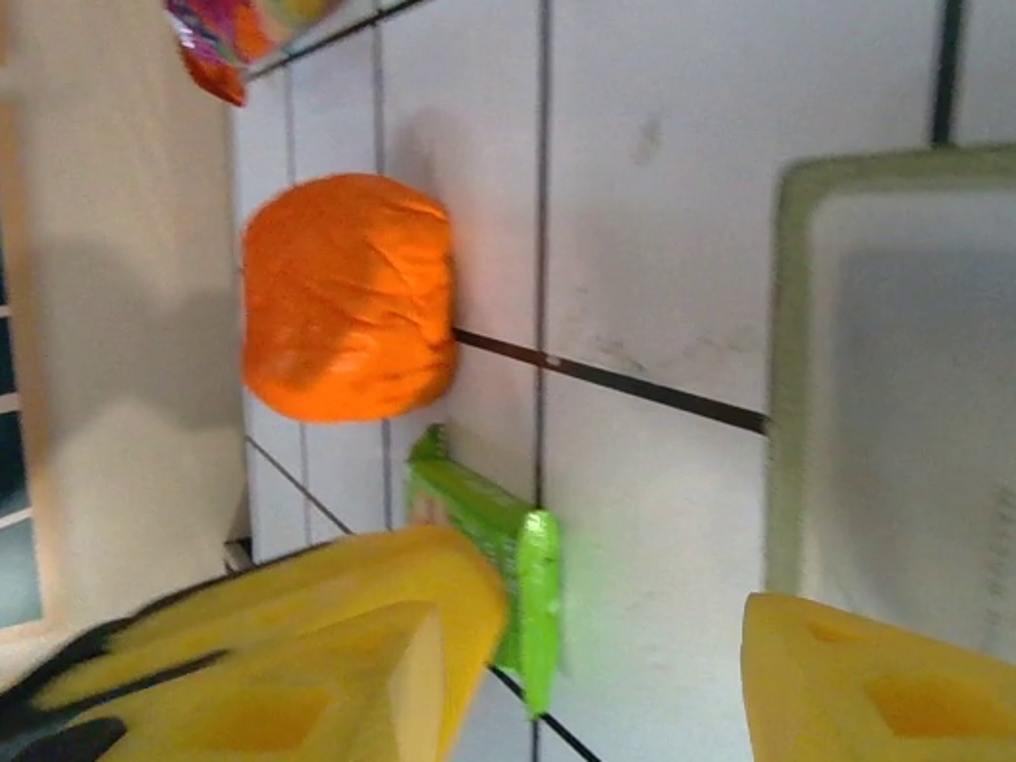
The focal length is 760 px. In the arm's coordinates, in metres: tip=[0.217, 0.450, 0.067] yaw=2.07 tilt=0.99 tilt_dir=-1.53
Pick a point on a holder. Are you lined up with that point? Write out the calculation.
Holder: pixel (959, 388)
Spot straight below the gripper: (862, 543)
Gap right in the picture ≈ 0.016 m
Gap up in the picture ≈ 0.028 m
Picture right, in the arm's axes = (cos(yaw), sin(yaw)) = (cos(2.07), sin(2.07)) = (-0.479, 0.878)
Picture up, in the arm's axes = (-sin(yaw), cos(yaw)) = (-0.878, -0.479)
Move = gap right × picture right + gap up × picture up = 0.016 × (-0.479, 0.878) + 0.028 × (-0.878, -0.479) = (-0.032, 0.001) m
Target = tip + move = (0.217, 0.450) + (-0.032, 0.001) = (0.185, 0.451) m
Length of the move = √((-0.032)² + 0.001²) = 0.032 m
Lined up (within 0.02 m)? 0.032 ≥ 0.02, so no
